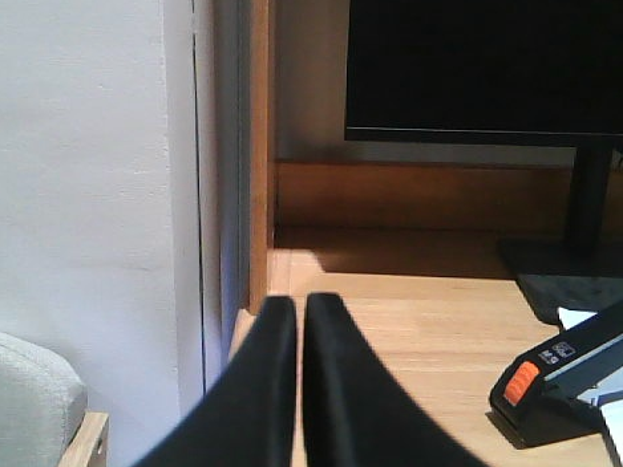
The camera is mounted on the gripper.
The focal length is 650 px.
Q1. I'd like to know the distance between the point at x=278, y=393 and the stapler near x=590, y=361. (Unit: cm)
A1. 42.4

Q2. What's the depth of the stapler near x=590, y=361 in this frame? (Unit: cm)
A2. 46.0

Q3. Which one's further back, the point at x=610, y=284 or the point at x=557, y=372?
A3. point at x=610, y=284

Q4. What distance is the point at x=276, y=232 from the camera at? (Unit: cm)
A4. 78.1

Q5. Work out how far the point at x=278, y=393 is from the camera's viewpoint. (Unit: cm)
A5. 8.7

